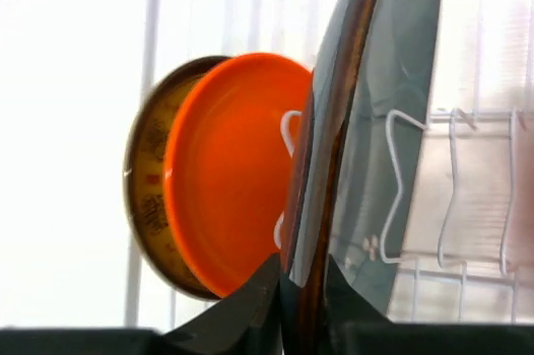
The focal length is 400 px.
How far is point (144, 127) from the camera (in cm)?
18.6
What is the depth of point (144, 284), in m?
0.37
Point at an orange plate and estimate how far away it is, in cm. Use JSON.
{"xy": [227, 159], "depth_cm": 20.8}
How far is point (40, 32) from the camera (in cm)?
42.3
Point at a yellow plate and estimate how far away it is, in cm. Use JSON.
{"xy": [148, 136], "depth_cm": 18.6}
